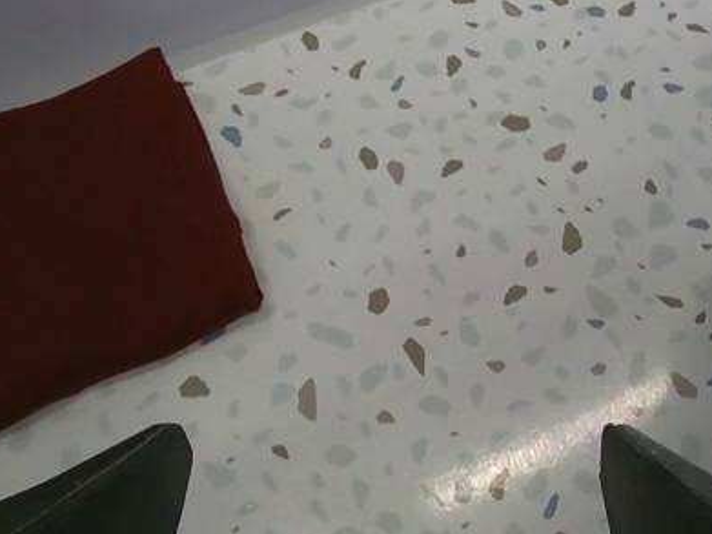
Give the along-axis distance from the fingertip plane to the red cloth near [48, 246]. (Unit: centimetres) ~26.7cm
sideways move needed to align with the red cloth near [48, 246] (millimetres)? left: 242mm
